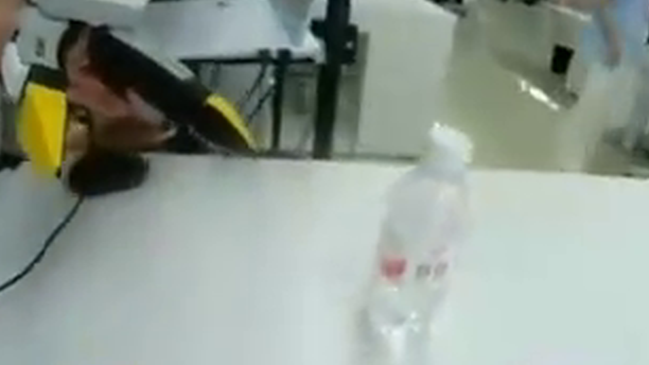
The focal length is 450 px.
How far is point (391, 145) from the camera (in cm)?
214.4
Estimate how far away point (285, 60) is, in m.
0.514
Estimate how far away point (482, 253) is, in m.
0.461
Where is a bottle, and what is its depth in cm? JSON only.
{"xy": [425, 221], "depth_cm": 28.8}
